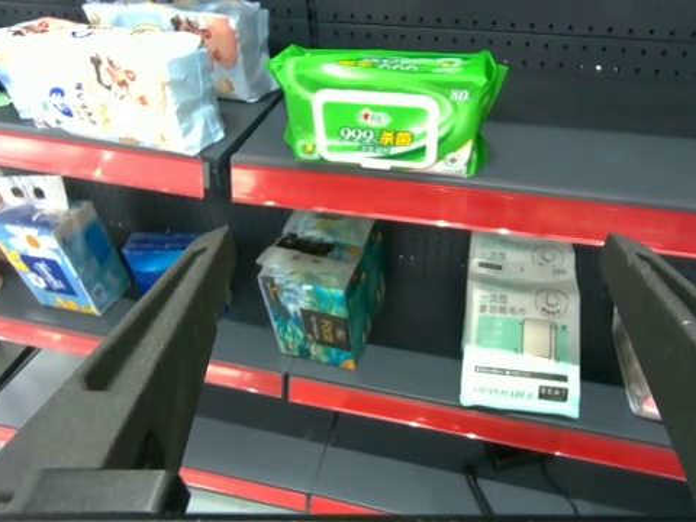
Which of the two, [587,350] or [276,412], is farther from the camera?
[276,412]

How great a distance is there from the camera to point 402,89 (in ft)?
1.337

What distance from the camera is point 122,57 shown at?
0.458 meters

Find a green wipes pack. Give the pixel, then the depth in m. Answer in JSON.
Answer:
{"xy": [384, 108], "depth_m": 0.416}

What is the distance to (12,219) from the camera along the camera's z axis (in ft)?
2.481

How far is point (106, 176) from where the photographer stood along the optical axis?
0.540 meters

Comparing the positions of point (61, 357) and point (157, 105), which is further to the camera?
point (61, 357)

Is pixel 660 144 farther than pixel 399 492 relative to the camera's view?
No

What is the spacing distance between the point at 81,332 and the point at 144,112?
479mm

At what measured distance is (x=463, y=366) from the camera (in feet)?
2.254

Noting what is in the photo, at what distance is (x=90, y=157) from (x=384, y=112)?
32.8 cm

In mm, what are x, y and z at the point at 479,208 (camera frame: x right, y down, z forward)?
(125, -50, 445)

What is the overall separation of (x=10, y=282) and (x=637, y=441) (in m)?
1.065

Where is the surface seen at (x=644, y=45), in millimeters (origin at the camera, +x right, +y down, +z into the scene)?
(367, -267, 567)

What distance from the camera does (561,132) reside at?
0.513 m

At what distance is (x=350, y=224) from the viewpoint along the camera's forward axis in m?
0.742

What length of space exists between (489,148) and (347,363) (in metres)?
0.392

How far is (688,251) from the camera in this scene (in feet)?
1.346
